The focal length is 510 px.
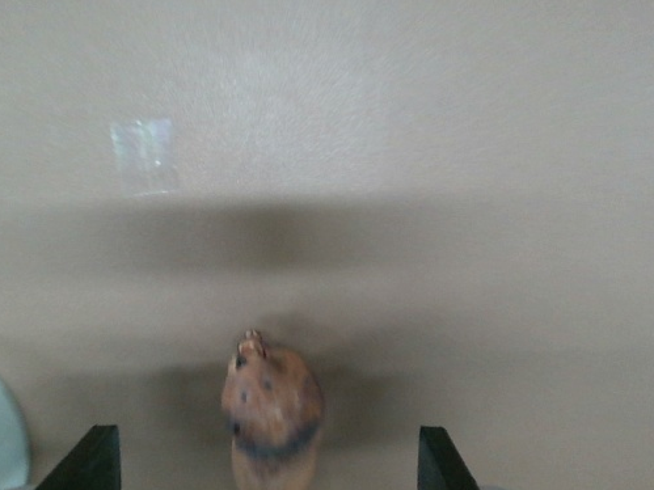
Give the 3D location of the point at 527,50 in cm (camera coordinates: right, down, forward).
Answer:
(8.1, -7.9, 20.8)

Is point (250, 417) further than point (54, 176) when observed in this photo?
No

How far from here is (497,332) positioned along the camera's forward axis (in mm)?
226

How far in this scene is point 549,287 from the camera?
0.23 m

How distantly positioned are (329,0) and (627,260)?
0.549ft

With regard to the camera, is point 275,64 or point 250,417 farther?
point 275,64

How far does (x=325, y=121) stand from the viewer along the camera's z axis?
0.673 feet

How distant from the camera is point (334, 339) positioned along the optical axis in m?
0.22

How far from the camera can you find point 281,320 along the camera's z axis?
217mm

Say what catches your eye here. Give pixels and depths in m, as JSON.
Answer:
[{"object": "lion statue", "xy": [270, 444], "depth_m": 0.149}]

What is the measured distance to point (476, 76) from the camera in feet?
0.68

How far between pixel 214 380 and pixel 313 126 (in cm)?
11.6

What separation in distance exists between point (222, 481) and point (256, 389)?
0.10 m

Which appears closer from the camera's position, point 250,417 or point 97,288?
point 250,417

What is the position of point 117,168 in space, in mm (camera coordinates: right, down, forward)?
(-85, -31, 201)

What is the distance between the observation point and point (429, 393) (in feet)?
0.75

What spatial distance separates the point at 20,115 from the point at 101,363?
106 millimetres

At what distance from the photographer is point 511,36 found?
207mm
